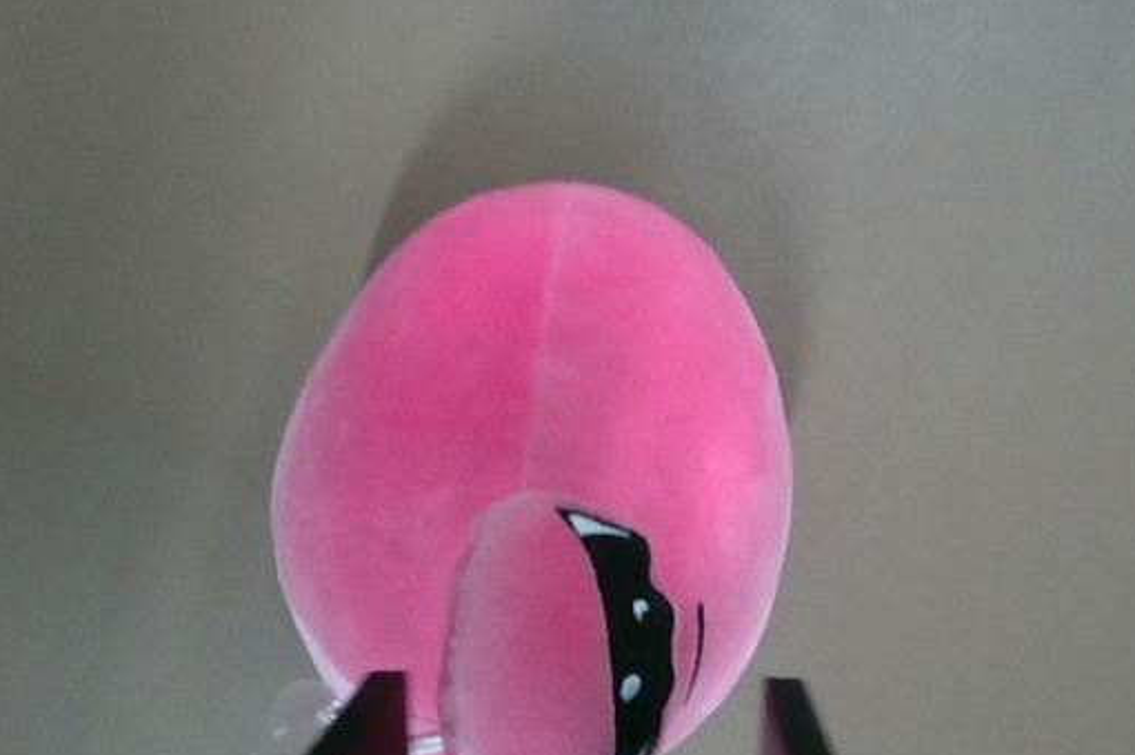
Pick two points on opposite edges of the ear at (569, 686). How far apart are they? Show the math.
True size: about 3.8 cm
Edges: (442, 668), (664, 700)
Size in the image = sqrt((664 - 442)^2 + (700 - 668)^2) = 224 px
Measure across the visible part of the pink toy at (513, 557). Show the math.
True size: about 12.0 cm
Edges: (279, 467), (751, 650)
Size in the image = sqrt((751 - 279)^2 + (650 - 467)^2) = 506 px
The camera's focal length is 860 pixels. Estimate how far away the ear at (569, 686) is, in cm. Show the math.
Distance = focal length * true size / size in the image = 860 * 3.8 / 224 = 14.6 cm
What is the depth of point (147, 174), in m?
0.273
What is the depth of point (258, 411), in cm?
30.1
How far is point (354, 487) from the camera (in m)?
0.185
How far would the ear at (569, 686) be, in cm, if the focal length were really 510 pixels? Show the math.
Distance = focal length * true size / size in the image = 510 * 3.8 / 224 = 8.7 cm
